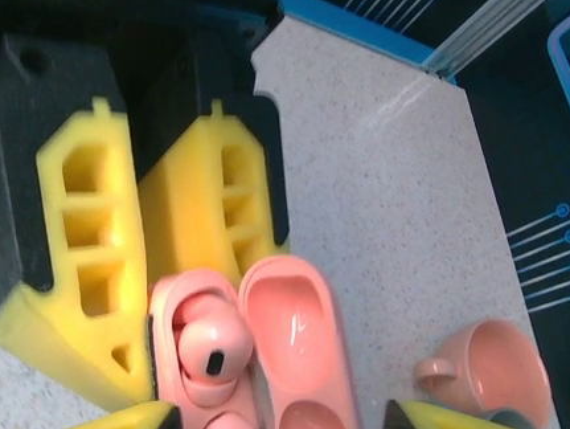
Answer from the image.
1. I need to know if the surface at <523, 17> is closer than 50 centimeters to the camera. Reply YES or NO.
NO
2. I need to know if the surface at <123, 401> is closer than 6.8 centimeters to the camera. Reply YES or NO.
NO
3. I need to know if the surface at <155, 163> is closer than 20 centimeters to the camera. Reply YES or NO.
YES
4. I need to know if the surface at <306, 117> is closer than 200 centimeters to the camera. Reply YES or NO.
YES
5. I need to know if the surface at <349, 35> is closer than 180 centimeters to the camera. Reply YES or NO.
YES
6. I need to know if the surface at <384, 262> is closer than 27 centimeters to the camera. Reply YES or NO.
NO
